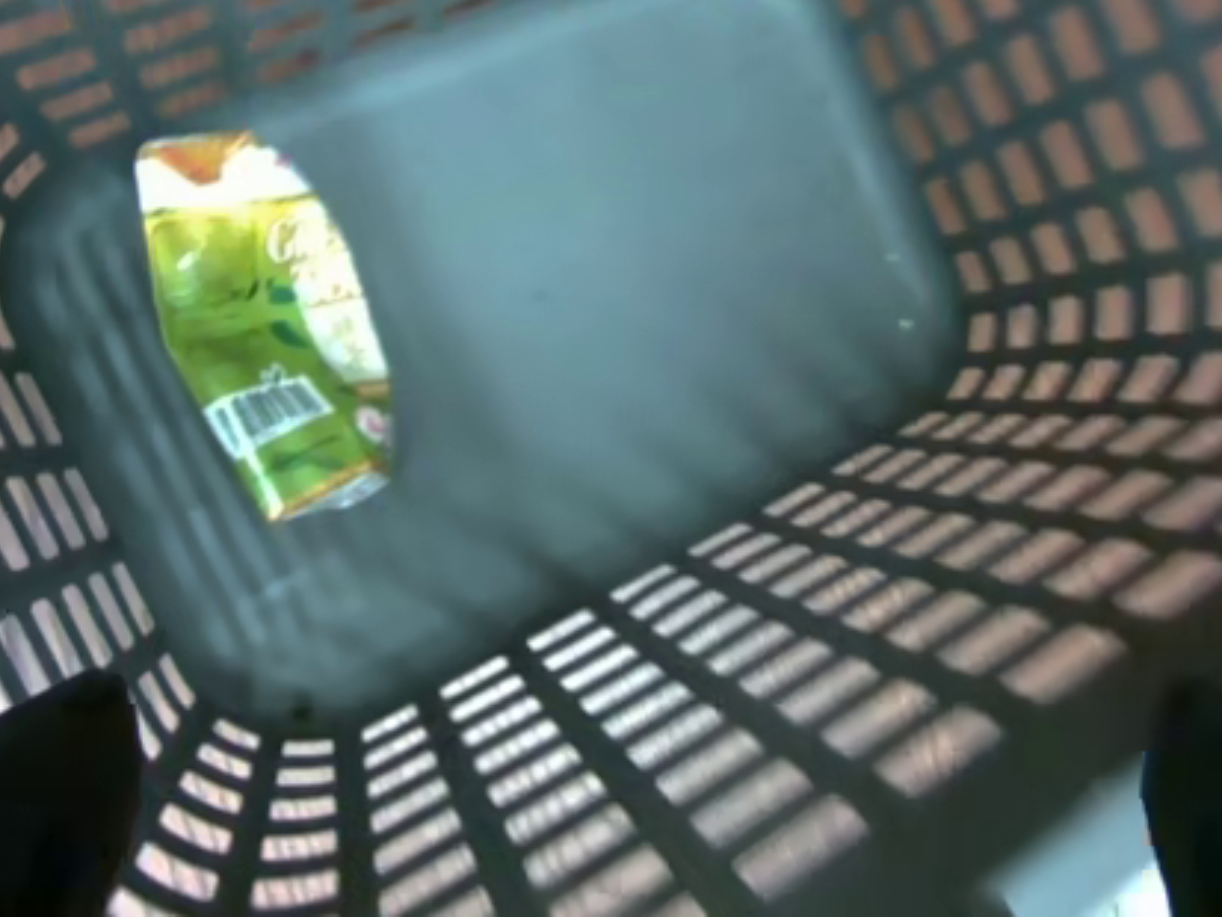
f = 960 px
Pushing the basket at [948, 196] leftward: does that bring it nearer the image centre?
yes
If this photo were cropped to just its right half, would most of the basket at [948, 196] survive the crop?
yes
